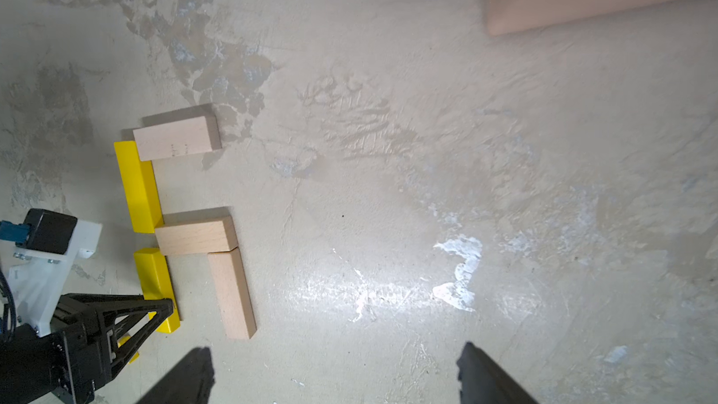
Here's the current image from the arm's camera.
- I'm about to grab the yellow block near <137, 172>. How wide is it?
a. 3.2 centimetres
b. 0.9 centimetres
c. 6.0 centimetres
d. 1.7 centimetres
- a
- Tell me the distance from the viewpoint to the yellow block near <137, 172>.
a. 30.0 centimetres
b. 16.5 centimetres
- a
